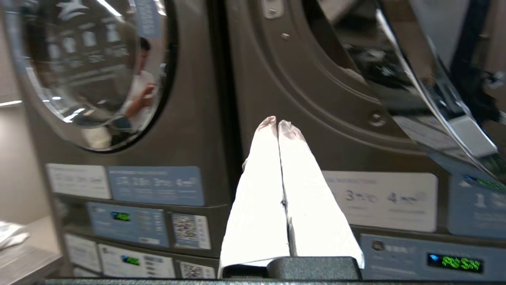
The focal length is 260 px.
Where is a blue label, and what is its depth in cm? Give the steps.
Pixel: (167, 185)
Endpoints: (155, 166), (155, 203)
Apparent size = 203 - 166 = 37 px
Actual size ≈ 9.4 cm
Distance = focal length * actual size / apparent size = 260 * 9.4 / 37 = 66.1 cm
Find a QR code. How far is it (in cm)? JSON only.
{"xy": [183, 222], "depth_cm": 62.7}
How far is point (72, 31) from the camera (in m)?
0.66
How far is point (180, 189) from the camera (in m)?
0.60
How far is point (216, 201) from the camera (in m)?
0.58
